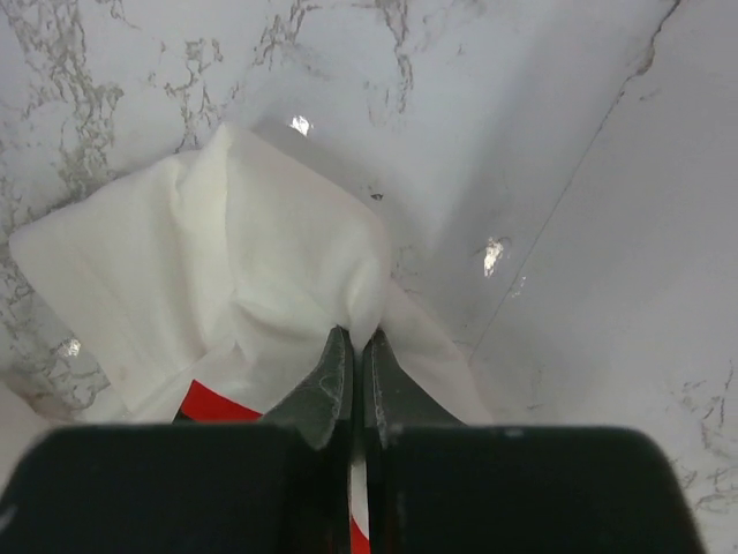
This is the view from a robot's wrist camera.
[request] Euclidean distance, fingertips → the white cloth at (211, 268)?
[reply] 5.8 centimetres
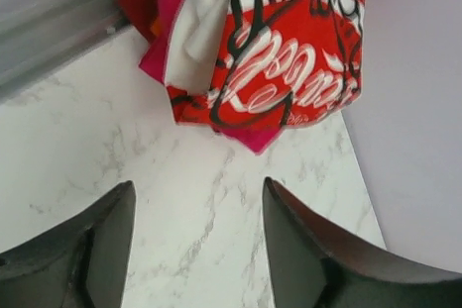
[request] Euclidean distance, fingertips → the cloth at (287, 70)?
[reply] 20.7 centimetres
